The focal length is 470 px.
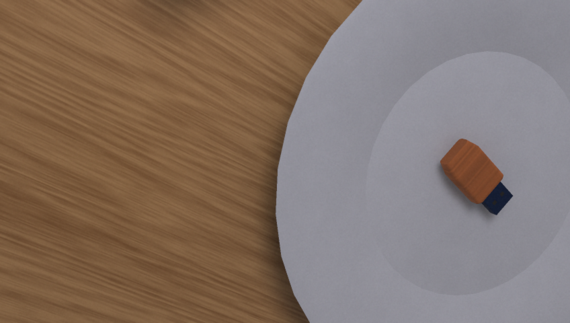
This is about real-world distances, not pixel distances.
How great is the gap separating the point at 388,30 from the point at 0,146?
0.482 ft

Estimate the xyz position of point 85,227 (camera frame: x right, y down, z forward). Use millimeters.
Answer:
(-75, 25, 177)

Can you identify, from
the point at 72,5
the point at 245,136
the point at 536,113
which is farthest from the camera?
the point at 536,113

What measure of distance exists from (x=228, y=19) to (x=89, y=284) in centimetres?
11.5

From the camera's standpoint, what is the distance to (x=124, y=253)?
0.600 ft

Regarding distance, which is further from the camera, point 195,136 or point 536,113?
point 536,113

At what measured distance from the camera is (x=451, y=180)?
20.9cm

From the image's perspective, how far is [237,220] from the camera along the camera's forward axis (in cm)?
19.3

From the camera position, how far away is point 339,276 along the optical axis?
0.197 m

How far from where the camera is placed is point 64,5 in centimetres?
16.1

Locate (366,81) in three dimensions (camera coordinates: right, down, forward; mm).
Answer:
(32, -31, 184)

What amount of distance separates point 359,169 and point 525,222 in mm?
95

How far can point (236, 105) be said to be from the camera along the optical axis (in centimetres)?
18.4

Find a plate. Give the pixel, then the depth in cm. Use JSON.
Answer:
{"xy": [391, 182], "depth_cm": 20.4}

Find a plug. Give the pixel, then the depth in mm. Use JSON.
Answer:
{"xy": [476, 175], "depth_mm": 206}

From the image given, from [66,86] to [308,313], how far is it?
0.126 m

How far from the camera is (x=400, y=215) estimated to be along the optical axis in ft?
0.684

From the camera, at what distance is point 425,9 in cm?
18.3

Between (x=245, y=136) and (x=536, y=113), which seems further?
(x=536, y=113)
